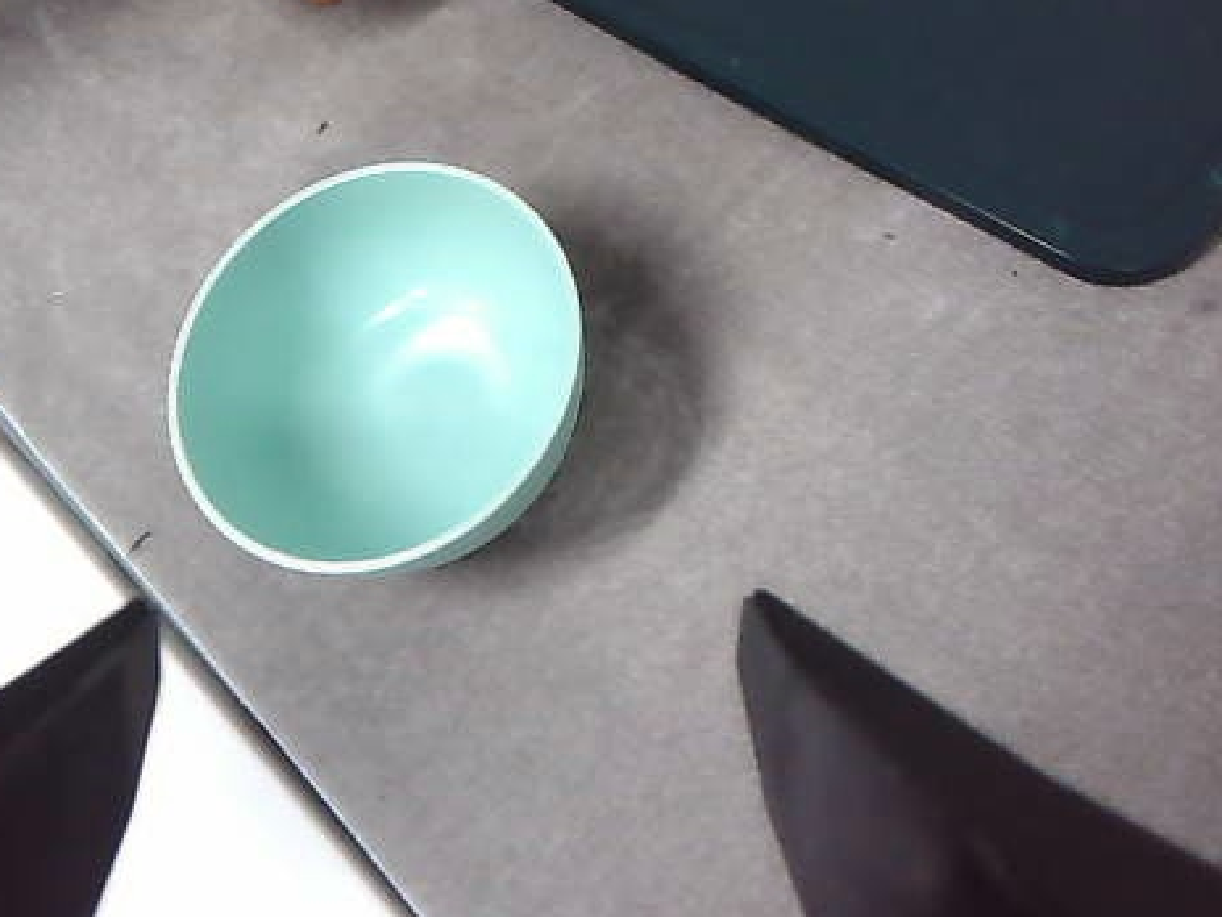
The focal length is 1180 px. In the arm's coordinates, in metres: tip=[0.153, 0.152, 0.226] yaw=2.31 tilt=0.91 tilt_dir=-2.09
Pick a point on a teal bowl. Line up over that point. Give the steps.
Teal bowl: at (377, 364)
Going straight down, the gripper lands at: (742, 833)
Gap right in the picture ~ -0.097 m
Gap up in the picture ~ 0.139 m
Picture right, in the arm's axes = (cos(yaw), sin(yaw)) = (cos(2.31), sin(2.31)) = (-0.674, 0.739)
Picture up, in the arm's axes = (-sin(yaw), cos(yaw)) = (-0.739, -0.674)
Move = gap right * picture right + gap up * picture up = -0.097 * (-0.674, 0.739) + 0.139 * (-0.739, -0.674) = (-0.037, -0.165) m
Target = tip + move = (0.153, 0.152) + (-0.037, -0.165) = (0.116, -0.013) m
Distance to move = sqrt((-0.037)**2 + (-0.165)**2) = 0.169 m
Already lined up (within 0.02 m)? 0.169 >= 0.02, so no
